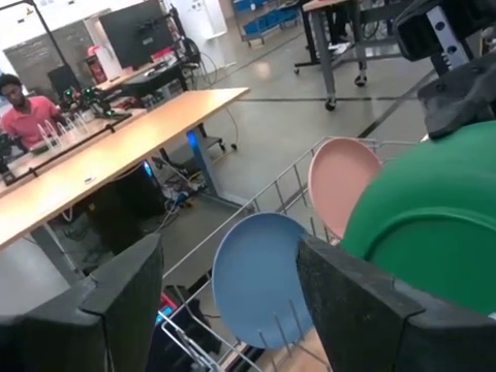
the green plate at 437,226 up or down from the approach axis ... Down.
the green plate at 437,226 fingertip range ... 13.2 centimeters.
